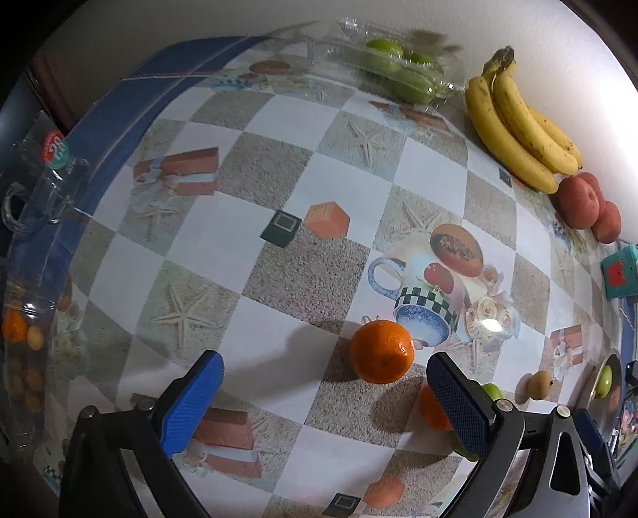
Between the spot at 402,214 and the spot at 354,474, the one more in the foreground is the spot at 354,474.
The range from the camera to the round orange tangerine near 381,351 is 11.7 centimeters.
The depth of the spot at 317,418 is 13.4 centimeters.
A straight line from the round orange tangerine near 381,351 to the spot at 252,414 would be 8.8 centimeters long.
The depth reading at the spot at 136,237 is 14.8 centimeters.
